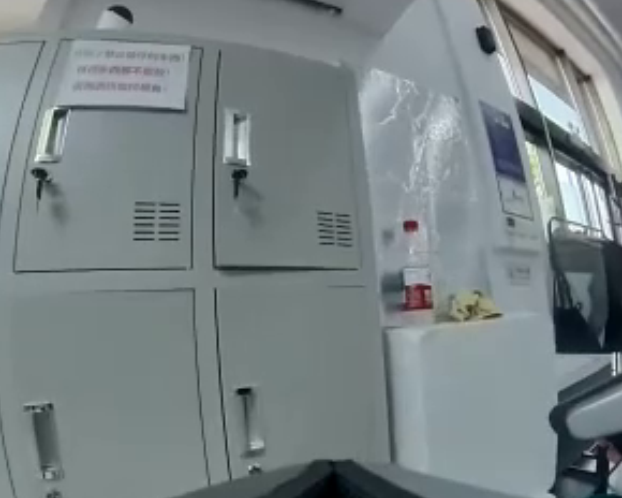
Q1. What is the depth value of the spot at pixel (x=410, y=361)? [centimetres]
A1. 53.8

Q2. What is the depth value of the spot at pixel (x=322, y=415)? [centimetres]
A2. 48.3

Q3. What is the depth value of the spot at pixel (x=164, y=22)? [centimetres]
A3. 107.3

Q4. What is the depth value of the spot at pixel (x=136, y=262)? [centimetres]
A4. 44.2

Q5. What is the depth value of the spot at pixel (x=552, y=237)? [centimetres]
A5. 164.0

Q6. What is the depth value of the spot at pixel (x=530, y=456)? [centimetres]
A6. 59.0

